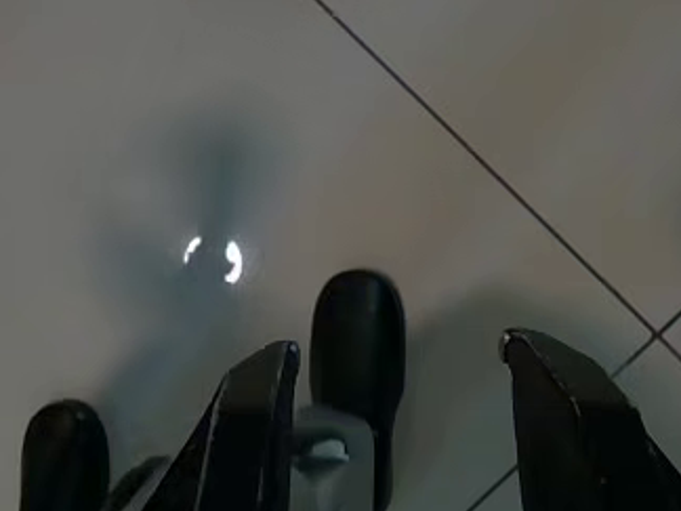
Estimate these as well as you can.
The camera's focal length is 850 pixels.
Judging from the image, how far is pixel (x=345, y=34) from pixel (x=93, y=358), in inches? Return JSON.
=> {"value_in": 13.0}
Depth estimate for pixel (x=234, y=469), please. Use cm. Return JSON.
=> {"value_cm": 8.2}
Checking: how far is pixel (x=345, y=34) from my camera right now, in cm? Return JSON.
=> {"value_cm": 65.1}
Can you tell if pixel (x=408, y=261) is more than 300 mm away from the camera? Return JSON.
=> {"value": true}
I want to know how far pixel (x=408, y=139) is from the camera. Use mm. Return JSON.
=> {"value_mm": 646}
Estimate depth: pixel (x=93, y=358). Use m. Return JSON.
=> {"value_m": 0.688}
